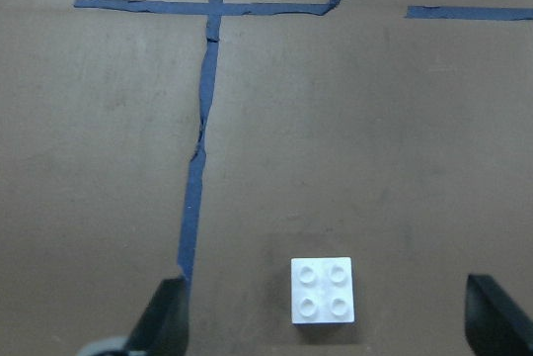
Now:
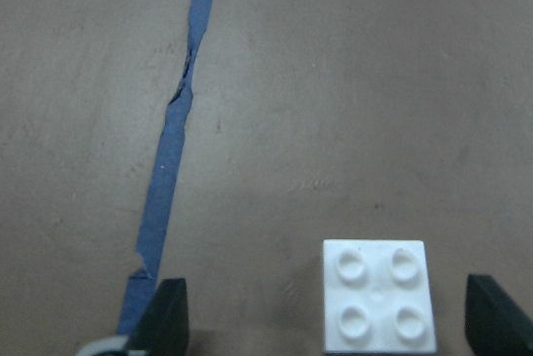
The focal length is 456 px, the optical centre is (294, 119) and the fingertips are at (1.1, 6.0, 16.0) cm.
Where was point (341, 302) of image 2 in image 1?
[301, 295]
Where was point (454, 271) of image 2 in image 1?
[373, 270]
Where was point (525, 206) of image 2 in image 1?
[421, 228]
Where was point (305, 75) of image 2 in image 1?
[281, 137]
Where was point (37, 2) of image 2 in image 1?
[88, 82]
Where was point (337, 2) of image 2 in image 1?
[304, 77]
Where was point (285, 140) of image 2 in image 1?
[269, 186]
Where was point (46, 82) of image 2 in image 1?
[104, 148]
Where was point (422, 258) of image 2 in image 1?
[349, 268]
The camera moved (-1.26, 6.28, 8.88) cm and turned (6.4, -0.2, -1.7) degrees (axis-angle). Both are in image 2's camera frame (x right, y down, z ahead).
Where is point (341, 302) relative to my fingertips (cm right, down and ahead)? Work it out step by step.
Match in image 1: (301, 295)
Lens distortion: small
With the camera's turn undone = (301, 295) rotated by (-6.4, 0.2, 1.7) degrees = (297, 357)
Shift in y = 357 - 302 = 55 px
Pixels from centre = 357 - 119 = 238 px
Depth = (focal length · move down - pixels from centre · move ahead) / shift = (456 · 6.28 - 238 · 8.88) / 55 = (2863.68 - 2113.44) / 55 = 750.24 / 55 = 13.6 cm
Right of the camera = (x - centre x) · depth / focal length = (341 - 294) · 13.6 / 456 = 1.4 cm
Down from the camera = (y - centre y) · depth / focal length = (302 - 119) · 13.6 / 456 = 5.5 cm
From the fingertips = (right, down, depth) - fingertips = (1.4, 5.5, 13.6) - (1.1, 6.0, 16.0) = (0.3, -0.5, -2.4) cm
If I closed now, would that point be between the fingertips? yes
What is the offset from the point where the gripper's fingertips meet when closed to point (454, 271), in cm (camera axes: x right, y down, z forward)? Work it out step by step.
Match in image 1: (373, 270)
Lens distortion: small
With the camera's turn undone = (373, 270) rotated by (-6.4, 0.2, 1.7) degrees = (373, 332)
Shift in x = 373 - 454 = -81 px
Pixels from centre = 373 - 294 = 79 px
Depth = (focal length · move right - pixels from centre · move ahead) / shift = (456 · (-1.26) - 79 · 8.88) / (-81) = (-574.56 - 701.52) / (-81) = -1276.08 / (-81) = 15.8 cm
Right of the camera = (x - centre x) · depth / focal length = (454 - 294) · 15.8 / 456 = 5.5 cm
Down from the camera = (y - centre y) · depth / focal length = (271 - 119) · 15.8 / 456 = 5.3 cm
From the fingertips = (right, down, depth) - fingertips = (5.5, 5.3, 15.8) - (1.1, 6.0, 16.0) = (4.4, -0.7, -0.2) cm
If I closed now, would that point be between the fingertips? maybe
